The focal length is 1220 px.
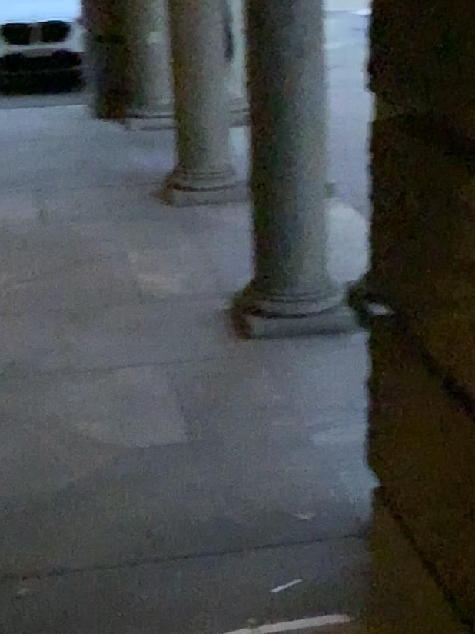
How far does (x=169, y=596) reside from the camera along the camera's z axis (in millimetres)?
4126

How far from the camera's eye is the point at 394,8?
2668 millimetres

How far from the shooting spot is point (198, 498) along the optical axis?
4890mm

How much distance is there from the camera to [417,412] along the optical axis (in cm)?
277

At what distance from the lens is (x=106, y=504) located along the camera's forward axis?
486cm

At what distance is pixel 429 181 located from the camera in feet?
8.54

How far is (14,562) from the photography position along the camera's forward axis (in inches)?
174

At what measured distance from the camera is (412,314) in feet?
9.06

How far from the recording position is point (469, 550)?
253 cm
